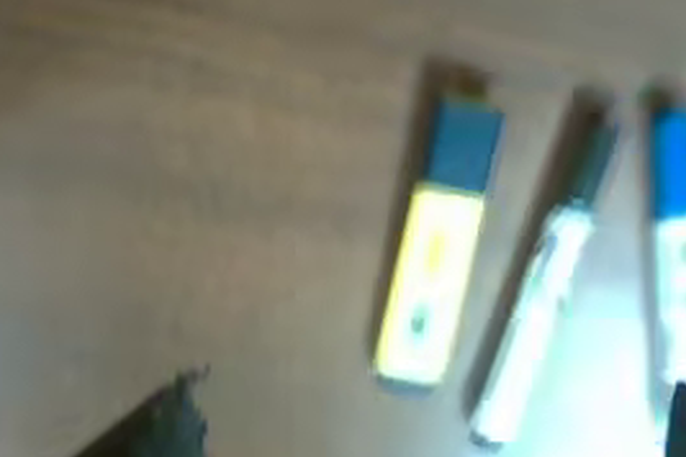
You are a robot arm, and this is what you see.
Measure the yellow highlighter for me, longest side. Approx. 11.1 centimetres
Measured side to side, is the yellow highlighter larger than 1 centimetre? Yep
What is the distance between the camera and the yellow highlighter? Approx. 29.6 centimetres
